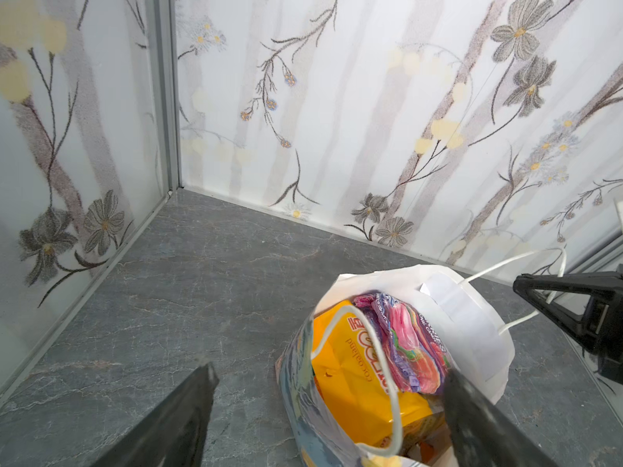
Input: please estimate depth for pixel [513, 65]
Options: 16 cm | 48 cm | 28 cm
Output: 48 cm
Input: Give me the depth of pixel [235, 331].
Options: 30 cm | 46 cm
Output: 46 cm
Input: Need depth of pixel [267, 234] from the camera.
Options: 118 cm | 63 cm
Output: 63 cm
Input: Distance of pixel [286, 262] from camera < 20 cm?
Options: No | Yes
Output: No
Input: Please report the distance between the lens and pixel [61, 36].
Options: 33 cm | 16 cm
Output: 33 cm
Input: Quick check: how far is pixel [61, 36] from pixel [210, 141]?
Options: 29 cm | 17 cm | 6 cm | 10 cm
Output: 29 cm
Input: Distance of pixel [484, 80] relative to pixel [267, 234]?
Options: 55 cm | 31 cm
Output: 55 cm
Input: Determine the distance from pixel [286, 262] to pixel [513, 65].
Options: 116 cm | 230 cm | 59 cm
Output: 59 cm
